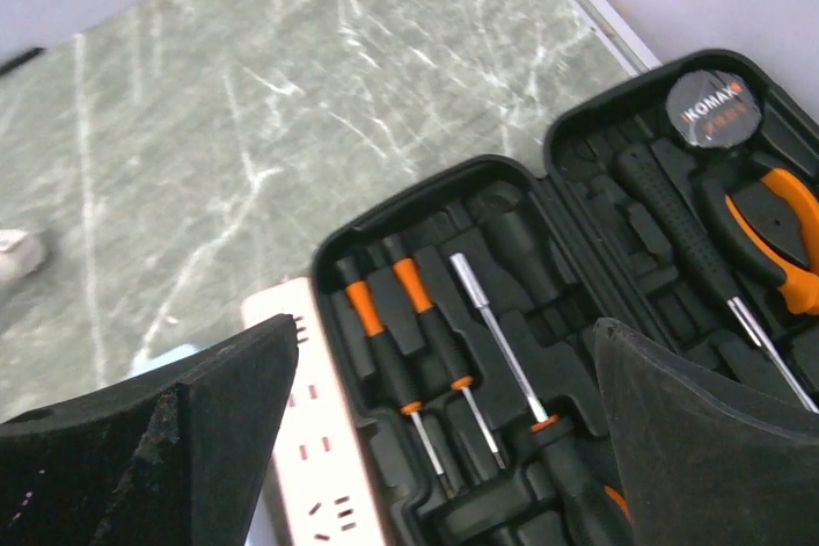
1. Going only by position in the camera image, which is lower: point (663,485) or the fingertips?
point (663,485)
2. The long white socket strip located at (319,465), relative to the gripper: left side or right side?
left
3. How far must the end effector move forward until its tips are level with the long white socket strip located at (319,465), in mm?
5
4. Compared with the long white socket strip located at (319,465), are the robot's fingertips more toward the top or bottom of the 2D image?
top
